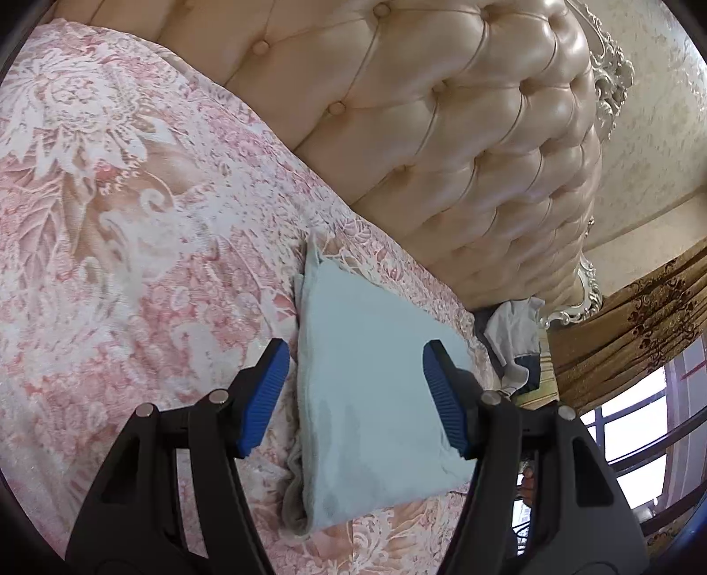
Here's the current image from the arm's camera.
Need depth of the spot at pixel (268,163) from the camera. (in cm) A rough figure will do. Roughly 27 cm.
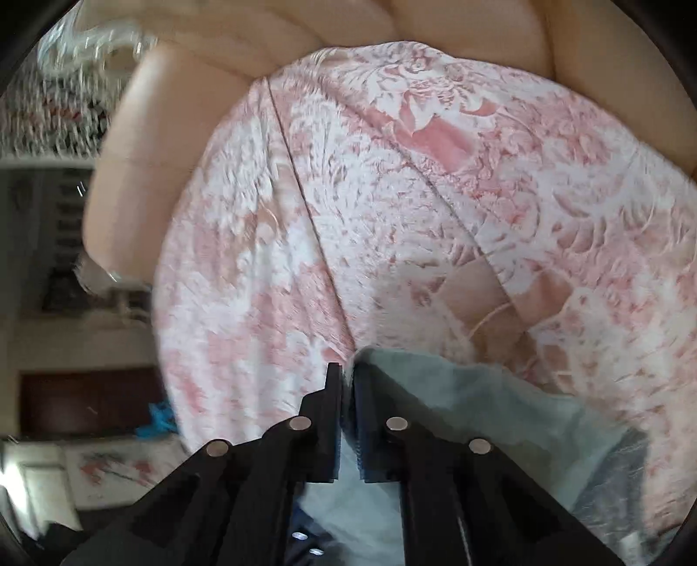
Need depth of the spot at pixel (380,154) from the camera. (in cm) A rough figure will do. Roughly 13 cm.
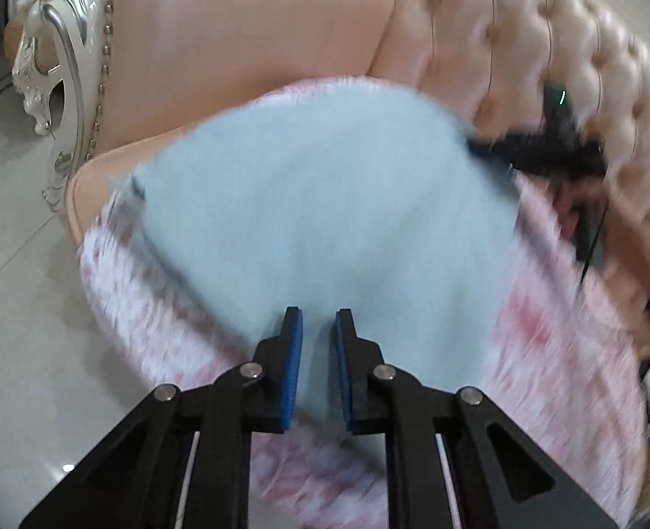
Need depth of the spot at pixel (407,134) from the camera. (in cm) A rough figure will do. Roughly 23 cm.
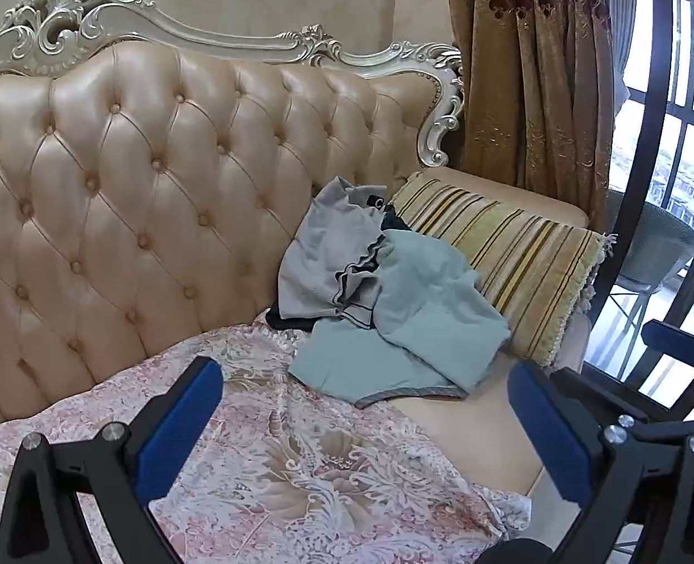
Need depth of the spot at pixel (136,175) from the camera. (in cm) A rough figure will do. Roughly 51 cm.
